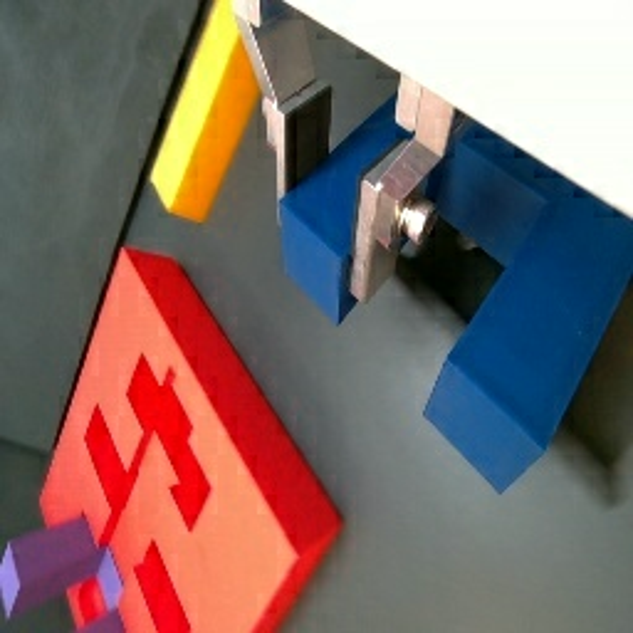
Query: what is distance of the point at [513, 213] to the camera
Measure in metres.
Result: 0.163 metres
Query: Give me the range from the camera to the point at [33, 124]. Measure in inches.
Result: 14.2 inches
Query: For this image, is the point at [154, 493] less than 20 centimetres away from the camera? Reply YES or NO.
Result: NO
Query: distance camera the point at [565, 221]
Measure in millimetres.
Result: 147 millimetres
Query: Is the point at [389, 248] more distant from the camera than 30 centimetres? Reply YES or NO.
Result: NO
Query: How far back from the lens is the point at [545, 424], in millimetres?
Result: 114 millimetres
